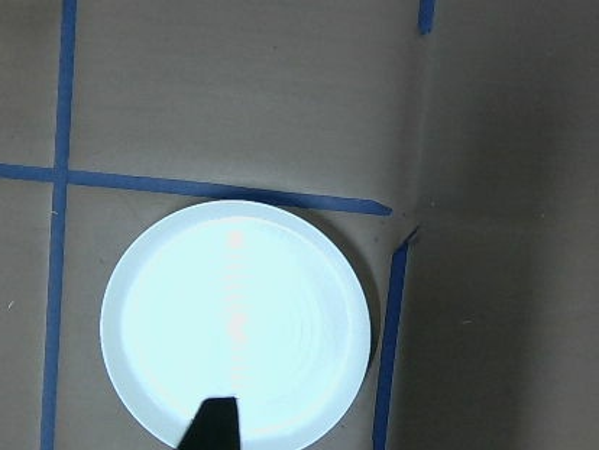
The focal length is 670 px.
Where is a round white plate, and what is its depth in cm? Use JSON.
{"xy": [233, 301], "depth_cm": 46.0}
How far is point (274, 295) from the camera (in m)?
0.46
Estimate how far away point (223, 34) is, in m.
0.45
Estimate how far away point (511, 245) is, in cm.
45.7
